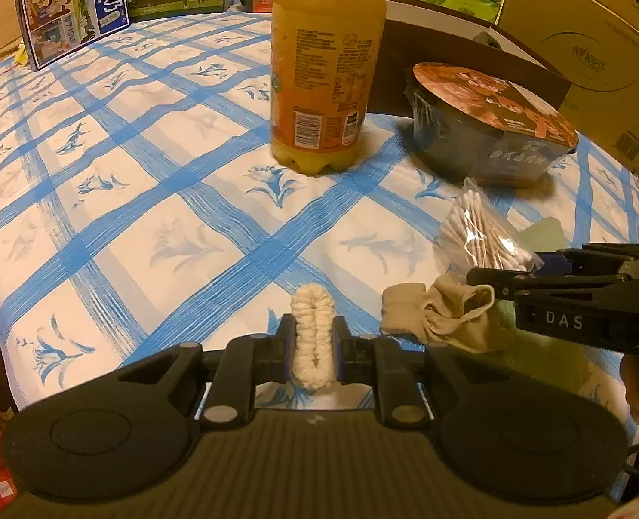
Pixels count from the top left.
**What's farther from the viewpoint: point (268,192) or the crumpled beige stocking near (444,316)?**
The farther one is point (268,192).

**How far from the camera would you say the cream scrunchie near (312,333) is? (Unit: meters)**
Looks like 0.151 meters.

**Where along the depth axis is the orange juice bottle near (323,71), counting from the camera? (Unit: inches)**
7.8 inches.

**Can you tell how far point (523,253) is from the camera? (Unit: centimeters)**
Somewhere near 18.9 centimeters.

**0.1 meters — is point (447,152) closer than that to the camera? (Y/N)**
N

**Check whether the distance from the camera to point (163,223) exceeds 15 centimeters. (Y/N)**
Y

